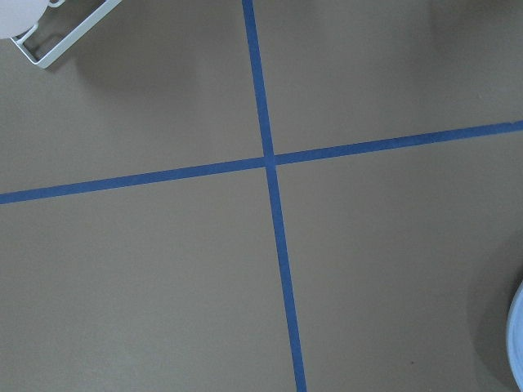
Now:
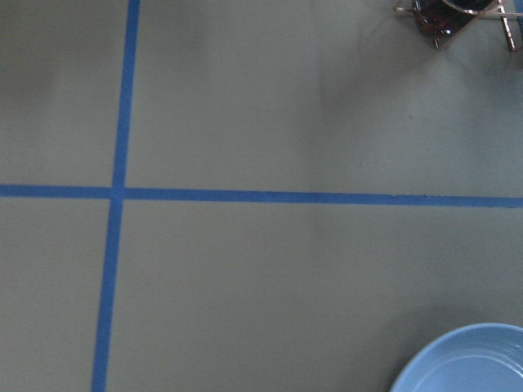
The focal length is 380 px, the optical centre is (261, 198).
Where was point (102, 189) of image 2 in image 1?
[257, 159]
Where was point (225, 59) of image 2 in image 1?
[339, 16]
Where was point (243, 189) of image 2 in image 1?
[371, 140]
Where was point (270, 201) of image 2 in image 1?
[397, 146]
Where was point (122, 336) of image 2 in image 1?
[294, 269]
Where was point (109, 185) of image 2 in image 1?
[262, 155]
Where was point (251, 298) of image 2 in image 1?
[389, 230]
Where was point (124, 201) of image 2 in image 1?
[277, 166]
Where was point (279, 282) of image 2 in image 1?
[411, 214]
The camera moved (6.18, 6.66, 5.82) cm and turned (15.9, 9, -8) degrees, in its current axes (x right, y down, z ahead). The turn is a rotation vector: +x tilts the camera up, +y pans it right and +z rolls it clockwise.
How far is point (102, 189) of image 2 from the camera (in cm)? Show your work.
In image 1: (257, 159)
Lens distortion: small
Without the rotation = (257, 159) rotated by (-15.9, -9, 8) degrees = (194, 261)
Disparity in x = 194 − 102 = 92 px
Pixels from centre = 194 − 261 = -67 px
Depth = (focal length × move right − pixels from centre × move ahead) ÷ disparity = (380 × 6.18 − (-67) × 5.82) ÷ 92 = (2348.4 − (-389.94)) ÷ 92 = 2738.34 ÷ 92 = 29.8 cm
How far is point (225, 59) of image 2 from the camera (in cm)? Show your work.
In image 1: (339, 16)
Lens distortion: small
Without the rotation = (339, 16) rotated by (-15.9, -9, 8) degrees = (289, 143)
Disparity in y = 143 − 59 = 84 px
Pixels from centre = 143 − 198 = -55 px
Depth = (focal length × move down − pixels from centre × move ahead) ÷ disparity = (380 × 6.66 − (-55) × 5.82) ÷ 84 = (2530.8 − (-320.1)) ÷ 84 = 2850.9 ÷ 84 = 33.9 cm
